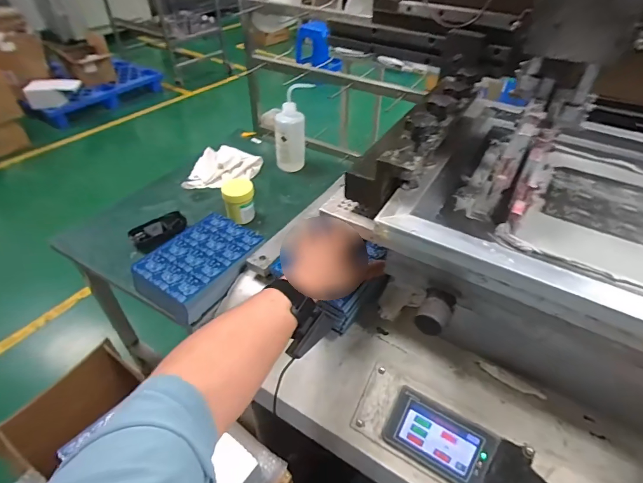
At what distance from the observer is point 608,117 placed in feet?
1.980

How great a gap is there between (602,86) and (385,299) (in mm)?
477

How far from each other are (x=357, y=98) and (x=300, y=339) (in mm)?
1903

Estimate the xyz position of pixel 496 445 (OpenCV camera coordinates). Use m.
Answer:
(0.233, 0.271, 0.490)

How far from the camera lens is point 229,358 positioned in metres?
0.369

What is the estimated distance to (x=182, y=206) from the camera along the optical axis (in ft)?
2.740

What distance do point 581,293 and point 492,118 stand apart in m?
0.409

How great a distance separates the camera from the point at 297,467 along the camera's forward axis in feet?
2.759

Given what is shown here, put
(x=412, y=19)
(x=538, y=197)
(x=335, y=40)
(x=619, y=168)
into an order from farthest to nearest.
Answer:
(x=335, y=40)
(x=412, y=19)
(x=619, y=168)
(x=538, y=197)

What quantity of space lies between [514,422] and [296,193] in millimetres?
625

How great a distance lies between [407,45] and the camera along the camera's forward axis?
2.330 feet

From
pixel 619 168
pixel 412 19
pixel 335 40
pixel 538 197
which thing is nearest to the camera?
pixel 538 197

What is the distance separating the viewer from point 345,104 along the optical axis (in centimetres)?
182.0

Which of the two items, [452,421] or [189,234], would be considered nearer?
[452,421]

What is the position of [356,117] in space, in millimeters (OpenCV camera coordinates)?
(203, -728, 2162)

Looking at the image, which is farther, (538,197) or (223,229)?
(223,229)

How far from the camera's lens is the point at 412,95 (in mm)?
1279

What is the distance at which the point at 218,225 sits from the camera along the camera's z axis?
0.712 metres

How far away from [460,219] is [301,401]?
38.2 cm

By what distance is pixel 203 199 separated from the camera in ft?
2.828

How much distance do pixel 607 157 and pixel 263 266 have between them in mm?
554

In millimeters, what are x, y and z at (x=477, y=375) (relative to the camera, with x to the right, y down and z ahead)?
(220, 189, 521)

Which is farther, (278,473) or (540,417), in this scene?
(278,473)
